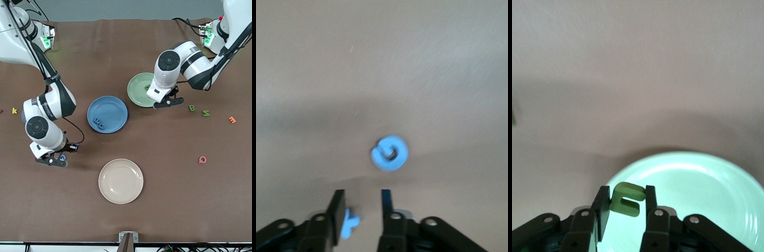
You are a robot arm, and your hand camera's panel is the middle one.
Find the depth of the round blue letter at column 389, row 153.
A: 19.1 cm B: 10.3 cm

A: 19.1 cm

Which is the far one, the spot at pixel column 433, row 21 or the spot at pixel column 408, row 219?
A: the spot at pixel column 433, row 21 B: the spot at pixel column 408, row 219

A: the spot at pixel column 433, row 21

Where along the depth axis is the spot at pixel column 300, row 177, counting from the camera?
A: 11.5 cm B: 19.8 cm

B: 19.8 cm

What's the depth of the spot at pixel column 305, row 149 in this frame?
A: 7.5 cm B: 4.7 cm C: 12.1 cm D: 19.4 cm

D: 19.4 cm

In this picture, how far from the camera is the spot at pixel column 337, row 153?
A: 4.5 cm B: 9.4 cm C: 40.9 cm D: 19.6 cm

D: 19.6 cm

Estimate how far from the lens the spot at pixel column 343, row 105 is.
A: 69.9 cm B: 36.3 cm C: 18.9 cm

C: 18.9 cm

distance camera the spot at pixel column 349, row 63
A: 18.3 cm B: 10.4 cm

A: 18.3 cm

